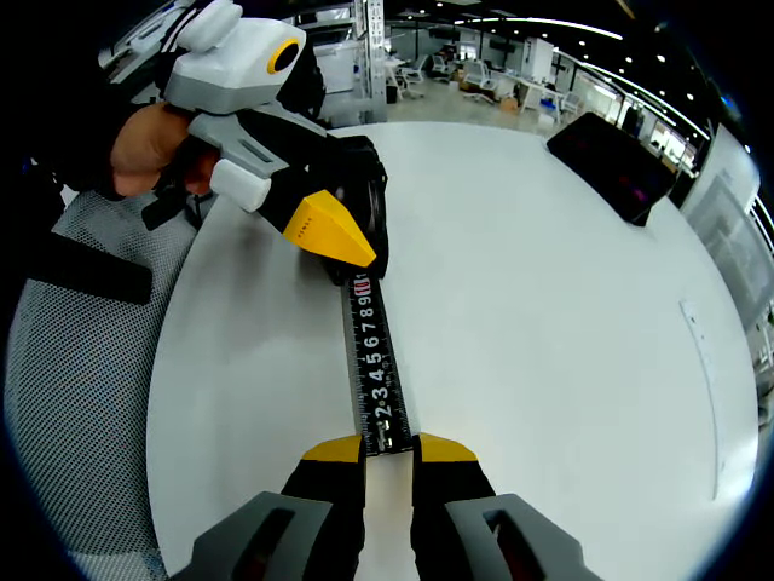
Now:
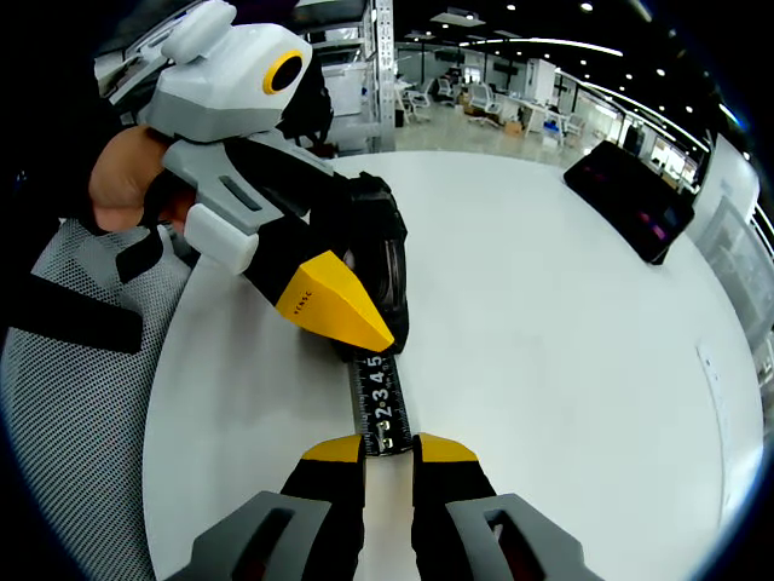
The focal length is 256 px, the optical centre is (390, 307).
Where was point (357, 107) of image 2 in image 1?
[349, 83]
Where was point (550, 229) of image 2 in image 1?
[529, 187]
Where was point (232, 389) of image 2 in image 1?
[237, 320]
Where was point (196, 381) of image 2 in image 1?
[203, 319]
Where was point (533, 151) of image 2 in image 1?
[529, 128]
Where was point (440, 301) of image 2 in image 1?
[422, 240]
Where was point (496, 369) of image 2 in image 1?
[472, 294]
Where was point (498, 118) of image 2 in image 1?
[494, 94]
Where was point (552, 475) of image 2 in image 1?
[530, 391]
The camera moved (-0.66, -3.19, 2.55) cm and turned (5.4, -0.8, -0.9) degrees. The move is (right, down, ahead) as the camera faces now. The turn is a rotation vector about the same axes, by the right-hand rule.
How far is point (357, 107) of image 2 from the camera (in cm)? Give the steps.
Same point in image 1: (349, 83)
Lens distortion: too large to triangulate
Depth ≈ 90.0 cm
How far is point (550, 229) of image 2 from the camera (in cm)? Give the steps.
Same point in image 1: (529, 187)
Lens distortion: too large to triangulate
Depth ≈ 24.9 cm
